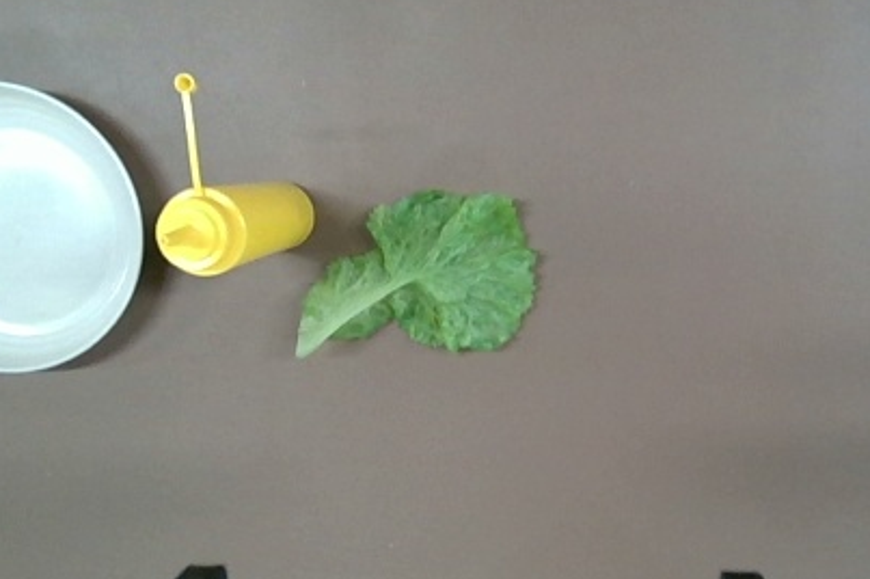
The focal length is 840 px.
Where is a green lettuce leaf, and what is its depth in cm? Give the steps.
Pixel: (452, 266)
Endpoints: (323, 276), (535, 267)
Span in the image = sqrt((535 - 323)**2 + (276 - 267)**2) = 212 px
Physical span ~ 14.4 cm
Distance from the camera = focal length * physical span / span in the image = 840 * 14.4 / 212 = 57.1 cm
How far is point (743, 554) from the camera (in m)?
0.61
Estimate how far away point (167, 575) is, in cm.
62.1
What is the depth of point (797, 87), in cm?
56.5
